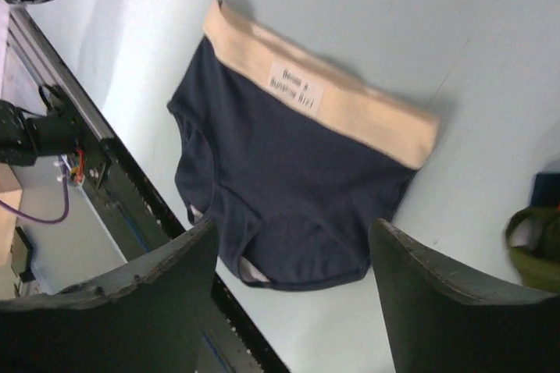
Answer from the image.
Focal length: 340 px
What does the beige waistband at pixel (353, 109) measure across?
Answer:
Around 4.8 centimeters, I'd say.
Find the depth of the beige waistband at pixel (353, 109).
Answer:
The beige waistband at pixel (353, 109) sits about 28.0 centimeters away.
